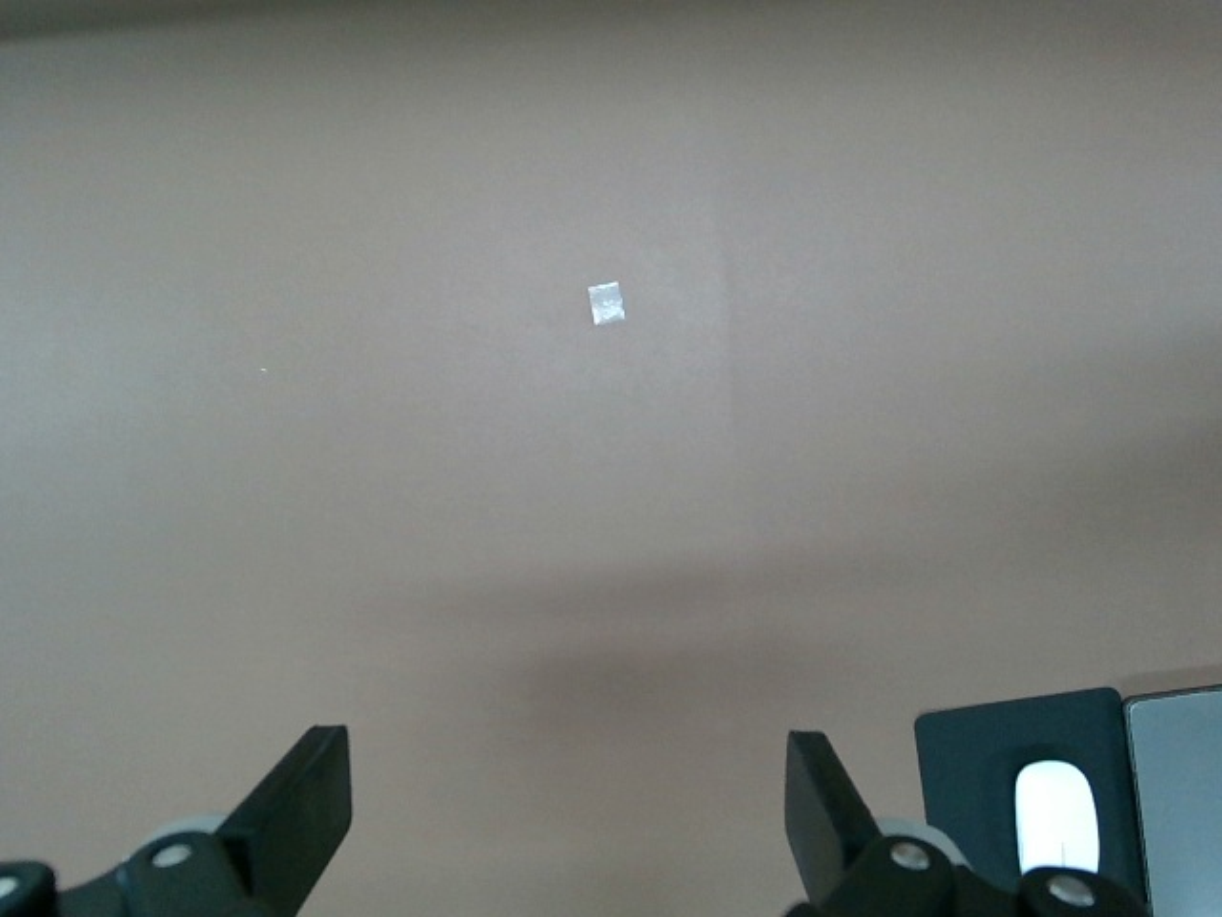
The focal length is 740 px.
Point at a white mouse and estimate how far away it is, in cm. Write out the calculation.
Pixel: (1056, 824)
Edges: (1017, 818), (1097, 814)
Apparent size = √((1097 − 1017)² + (818 − 814)²) = 80 px
Real size ≈ 6.0 cm
Depth = focal length × real size / apparent size = 740 × 6.0 / 80 = 55.5 cm
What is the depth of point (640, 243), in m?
0.568
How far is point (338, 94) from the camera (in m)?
0.567
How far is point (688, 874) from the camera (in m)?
0.604
